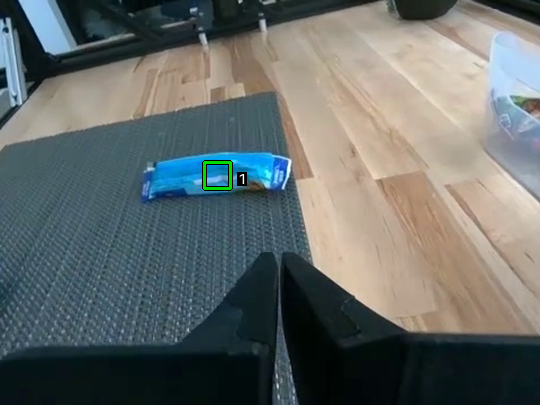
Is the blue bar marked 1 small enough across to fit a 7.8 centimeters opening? Yes
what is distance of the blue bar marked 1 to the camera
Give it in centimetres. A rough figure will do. 30
